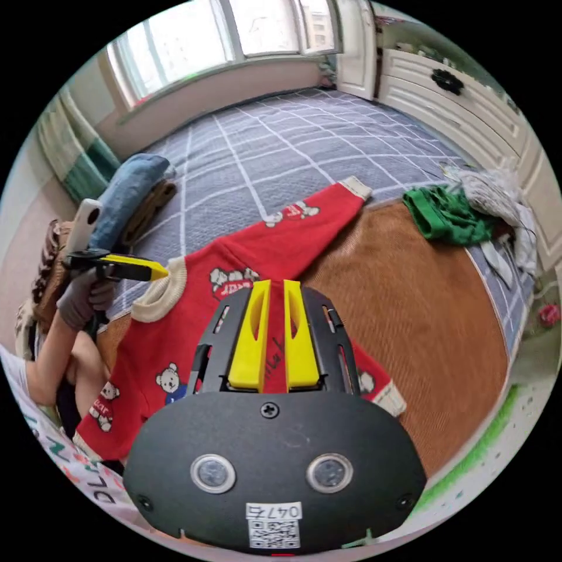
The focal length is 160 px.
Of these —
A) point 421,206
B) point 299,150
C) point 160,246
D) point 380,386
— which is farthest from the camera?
point 299,150

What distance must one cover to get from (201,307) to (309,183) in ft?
1.373

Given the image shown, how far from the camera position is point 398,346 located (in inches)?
9.82

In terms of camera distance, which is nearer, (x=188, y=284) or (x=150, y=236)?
(x=188, y=284)

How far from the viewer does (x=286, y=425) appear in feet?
0.137

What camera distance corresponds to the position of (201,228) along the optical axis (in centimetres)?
37.7

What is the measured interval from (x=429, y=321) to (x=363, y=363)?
177mm

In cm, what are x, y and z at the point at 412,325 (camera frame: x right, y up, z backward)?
(25.2, -7.5, -25.8)

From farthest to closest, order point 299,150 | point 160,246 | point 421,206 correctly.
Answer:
point 299,150 > point 160,246 > point 421,206

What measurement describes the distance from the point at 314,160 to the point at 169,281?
55.8 centimetres

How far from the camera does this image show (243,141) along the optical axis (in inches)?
22.30

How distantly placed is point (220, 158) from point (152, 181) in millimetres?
293

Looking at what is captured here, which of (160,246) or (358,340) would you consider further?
(160,246)

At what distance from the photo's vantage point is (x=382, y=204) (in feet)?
1.166

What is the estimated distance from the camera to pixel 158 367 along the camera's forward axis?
0.253 metres

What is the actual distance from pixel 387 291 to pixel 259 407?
0.321 metres

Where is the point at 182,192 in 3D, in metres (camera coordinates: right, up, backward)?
(-0.349, 0.328, -0.455)

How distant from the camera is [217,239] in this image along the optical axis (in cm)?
33.1

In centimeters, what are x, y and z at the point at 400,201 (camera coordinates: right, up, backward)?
(32.5, 23.7, -35.1)

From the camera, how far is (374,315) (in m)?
0.274

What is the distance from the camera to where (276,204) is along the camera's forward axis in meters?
0.390

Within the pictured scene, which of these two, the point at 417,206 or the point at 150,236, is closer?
the point at 417,206

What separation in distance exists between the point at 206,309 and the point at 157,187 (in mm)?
482
